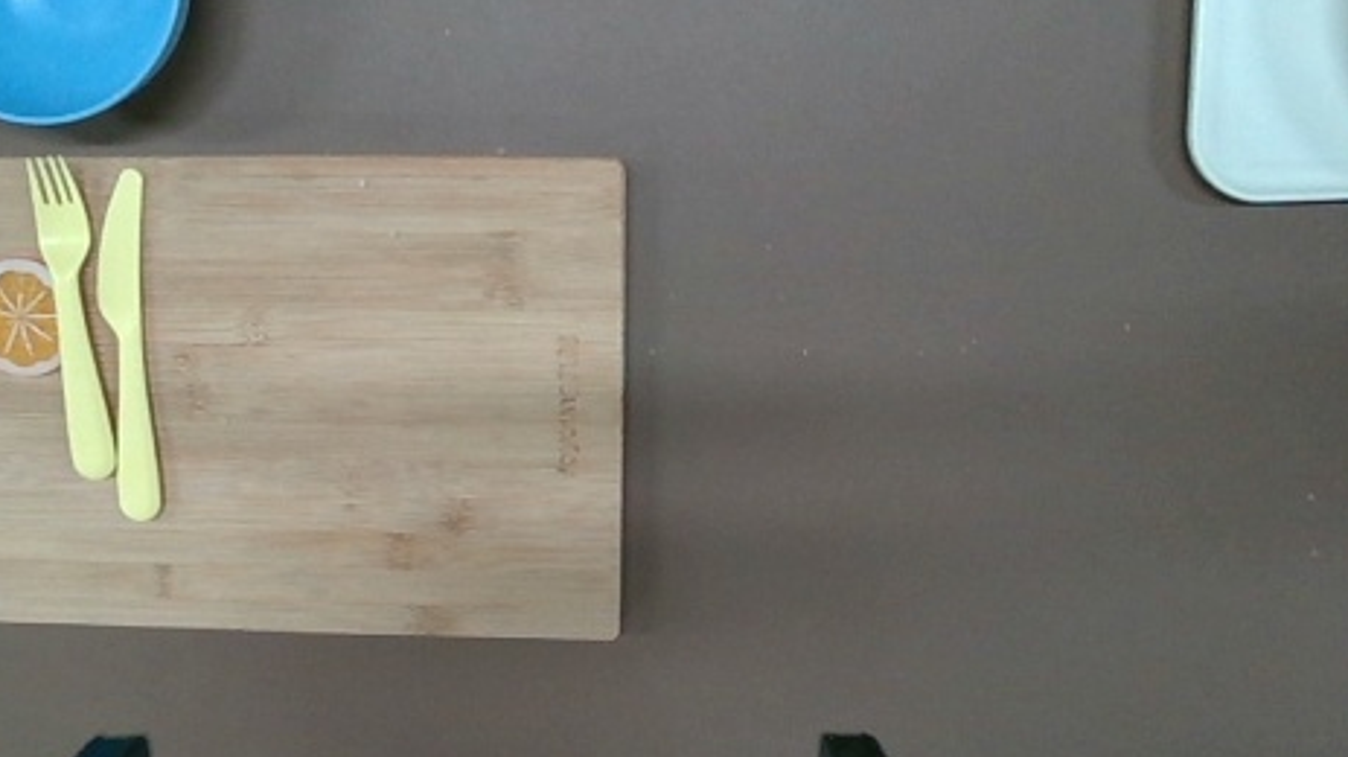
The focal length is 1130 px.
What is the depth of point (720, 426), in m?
0.560
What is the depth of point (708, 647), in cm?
57.9
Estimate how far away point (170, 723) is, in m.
0.600
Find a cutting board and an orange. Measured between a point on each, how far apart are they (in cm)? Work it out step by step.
Cutting board: at (385, 336), depth ≈ 54.7 cm
Orange: at (10, 298), depth ≈ 55.2 cm
Gap in the image plane ≈ 18.7 cm
Depth gap = 55.2 − 54.7 = 0.5 cm
Distance = √(gap in the image plane² + depth gap²) = √(18.7² + 0.5²) = 18.7 cm
